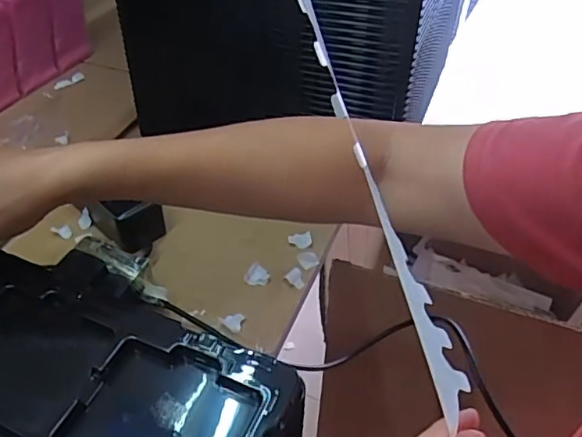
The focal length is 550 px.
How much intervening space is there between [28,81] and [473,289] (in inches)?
25.81

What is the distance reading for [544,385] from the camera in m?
0.633

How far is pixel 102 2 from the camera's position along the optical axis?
37.21 inches

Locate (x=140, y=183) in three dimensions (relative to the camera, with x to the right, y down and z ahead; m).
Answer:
(-0.104, -0.024, 0.370)

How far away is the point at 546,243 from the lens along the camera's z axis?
32.0 cm

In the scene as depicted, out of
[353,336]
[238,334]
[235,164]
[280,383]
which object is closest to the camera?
[280,383]

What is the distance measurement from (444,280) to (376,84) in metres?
0.388

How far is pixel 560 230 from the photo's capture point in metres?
0.309

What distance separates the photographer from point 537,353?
62.0cm

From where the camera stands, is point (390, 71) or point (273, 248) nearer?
point (273, 248)

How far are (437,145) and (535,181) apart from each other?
0.078 meters

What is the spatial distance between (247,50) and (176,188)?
315 millimetres

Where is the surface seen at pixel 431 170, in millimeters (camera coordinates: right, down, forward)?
(90, -32, 372)

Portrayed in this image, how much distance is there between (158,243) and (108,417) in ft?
0.819

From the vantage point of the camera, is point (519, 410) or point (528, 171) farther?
point (519, 410)

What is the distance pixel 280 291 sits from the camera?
20.81 inches

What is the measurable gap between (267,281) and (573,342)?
318 millimetres

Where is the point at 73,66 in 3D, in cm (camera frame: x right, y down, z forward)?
(-34.2, -24.0, 83.3)

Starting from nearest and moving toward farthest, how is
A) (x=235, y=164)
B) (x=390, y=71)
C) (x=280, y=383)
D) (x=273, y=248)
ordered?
(x=280, y=383) < (x=235, y=164) < (x=273, y=248) < (x=390, y=71)

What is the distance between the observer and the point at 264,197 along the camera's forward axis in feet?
1.300

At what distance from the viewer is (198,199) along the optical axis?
392 mm

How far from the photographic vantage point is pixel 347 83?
2.876 feet

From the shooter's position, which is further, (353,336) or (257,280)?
(353,336)
